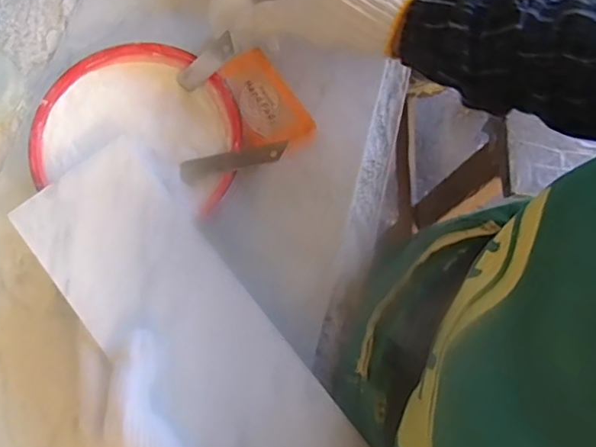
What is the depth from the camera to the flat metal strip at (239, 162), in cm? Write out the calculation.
Edges: (180, 174), (287, 147)
Actual size across the view ≈ 8.7 cm
Size in the image = √((287 − 180)² + (174 − 147)²) = 110 px
Focal length ≈ 540 px
Depth = focal length × actual size ÷ size in the image = 540 × 8.7 ÷ 110 = 42.7 cm
